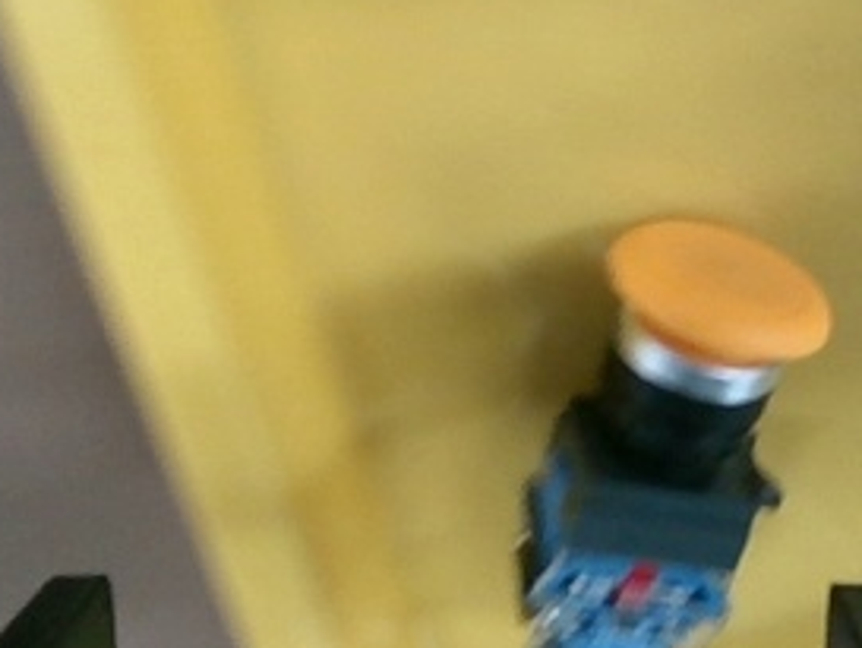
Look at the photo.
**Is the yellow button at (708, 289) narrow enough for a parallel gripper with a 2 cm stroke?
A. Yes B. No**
B

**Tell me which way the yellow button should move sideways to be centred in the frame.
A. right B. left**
B

